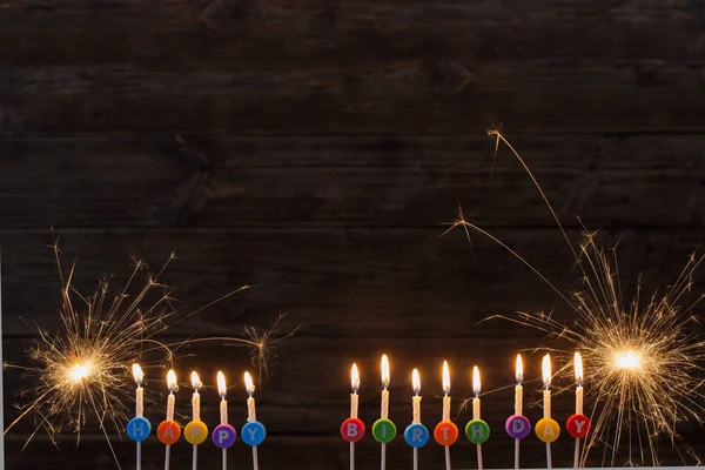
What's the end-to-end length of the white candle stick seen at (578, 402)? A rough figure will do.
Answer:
8 centimeters
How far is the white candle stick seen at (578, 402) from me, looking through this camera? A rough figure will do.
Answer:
76 centimeters
